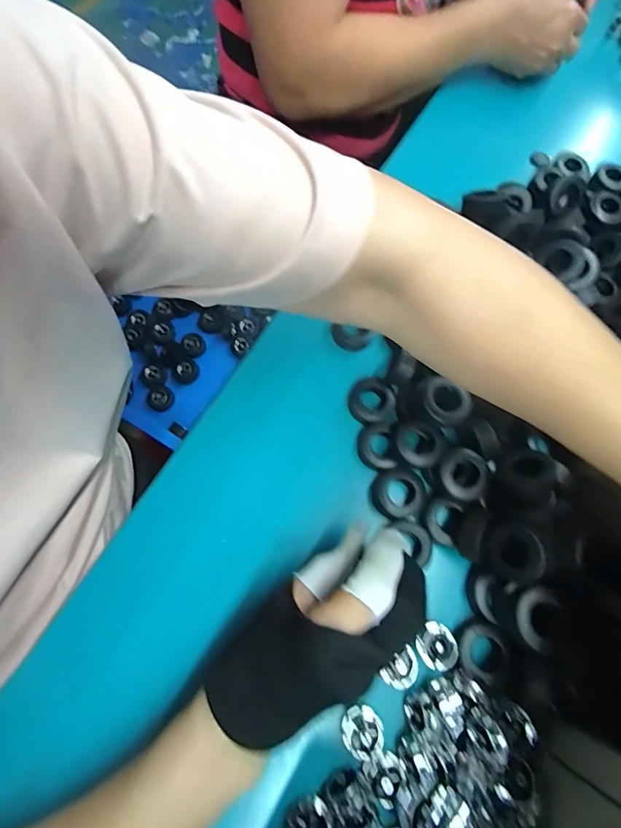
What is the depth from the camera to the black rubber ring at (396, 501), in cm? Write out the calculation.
Edges: (369, 493), (426, 493)
Real size across the view ≈ 4.3 cm
Size in pixels = 426 − 369 = 57 px
Focal length ≈ 410 px
Distance from the camera = focal length × real size ÷ size in pixels = 410 × 4.3 ÷ 57 = 30.9 cm
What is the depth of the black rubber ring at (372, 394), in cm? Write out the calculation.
Edges: (347, 401), (396, 401)
Real size across the view ≈ 3.9 cm
Size in pixels = 396 − 347 = 49 px
Distance from the camera = focal length × real size ÷ size in pixels = 410 × 3.9 ÷ 49 = 32.6 cm
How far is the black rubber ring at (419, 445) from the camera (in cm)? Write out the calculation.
Edges: (392, 444), (447, 444)
Real size across the view ≈ 4.1 cm
Size in pixels = 447 − 392 = 55 px
Distance from the camera = focal length × real size ÷ size in pixels = 410 × 4.1 ÷ 55 = 30.6 cm
